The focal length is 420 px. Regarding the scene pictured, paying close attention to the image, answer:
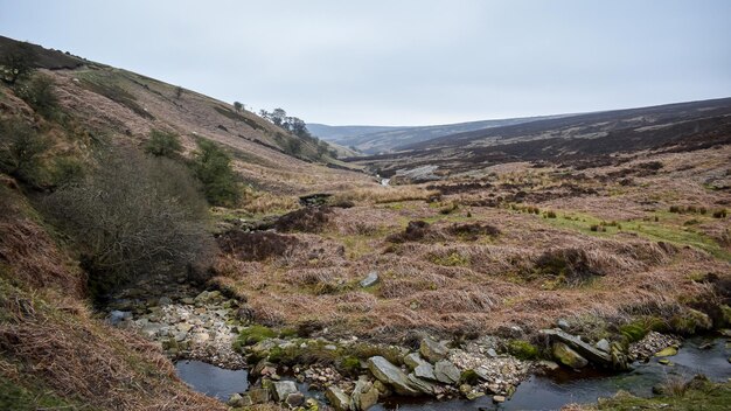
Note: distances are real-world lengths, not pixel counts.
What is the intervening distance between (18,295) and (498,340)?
42.8 feet

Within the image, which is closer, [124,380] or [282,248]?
[124,380]

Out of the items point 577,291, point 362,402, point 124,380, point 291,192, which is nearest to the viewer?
point 124,380

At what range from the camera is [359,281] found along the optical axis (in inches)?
761

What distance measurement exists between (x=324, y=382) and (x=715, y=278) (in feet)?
55.7

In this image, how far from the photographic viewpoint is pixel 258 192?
48.0 m

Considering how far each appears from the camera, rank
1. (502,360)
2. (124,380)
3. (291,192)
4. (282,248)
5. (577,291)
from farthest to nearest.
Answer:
(291,192), (282,248), (577,291), (502,360), (124,380)

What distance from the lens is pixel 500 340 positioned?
46.3 ft

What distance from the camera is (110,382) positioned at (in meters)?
7.74

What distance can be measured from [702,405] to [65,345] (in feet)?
43.2

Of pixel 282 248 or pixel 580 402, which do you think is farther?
pixel 282 248

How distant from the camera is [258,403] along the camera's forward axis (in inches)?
415

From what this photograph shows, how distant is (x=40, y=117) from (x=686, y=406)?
1581 inches

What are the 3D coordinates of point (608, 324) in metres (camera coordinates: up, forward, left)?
(-4.20, 14.92, -8.63)

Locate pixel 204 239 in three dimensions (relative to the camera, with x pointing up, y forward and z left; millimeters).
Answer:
(-1711, 20922, 7975)

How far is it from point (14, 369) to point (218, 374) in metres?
6.40

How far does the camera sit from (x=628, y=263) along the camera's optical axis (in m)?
19.4

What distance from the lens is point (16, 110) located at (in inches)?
1130

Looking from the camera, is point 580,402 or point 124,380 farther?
point 580,402

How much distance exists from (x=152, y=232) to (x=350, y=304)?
9.07 m

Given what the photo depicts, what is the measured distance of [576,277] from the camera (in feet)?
61.6

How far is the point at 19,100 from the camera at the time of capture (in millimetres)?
30812

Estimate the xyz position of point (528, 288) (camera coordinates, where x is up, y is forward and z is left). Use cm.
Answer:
(-359, 1811, -700)
